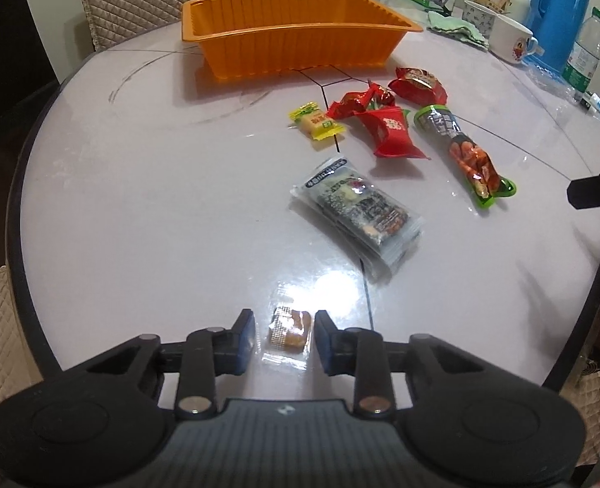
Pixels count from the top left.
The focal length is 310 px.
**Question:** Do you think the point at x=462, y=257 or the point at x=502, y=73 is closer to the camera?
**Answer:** The point at x=462, y=257

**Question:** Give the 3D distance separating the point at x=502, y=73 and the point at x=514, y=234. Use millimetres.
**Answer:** ~383 millimetres

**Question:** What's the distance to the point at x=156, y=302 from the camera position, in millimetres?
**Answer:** ~179 millimetres

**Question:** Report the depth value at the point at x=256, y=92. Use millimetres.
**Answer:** ~297 millimetres

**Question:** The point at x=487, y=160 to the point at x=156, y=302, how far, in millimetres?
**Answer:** ~278 millimetres

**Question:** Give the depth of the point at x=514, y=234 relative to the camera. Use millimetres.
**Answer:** ~217 millimetres

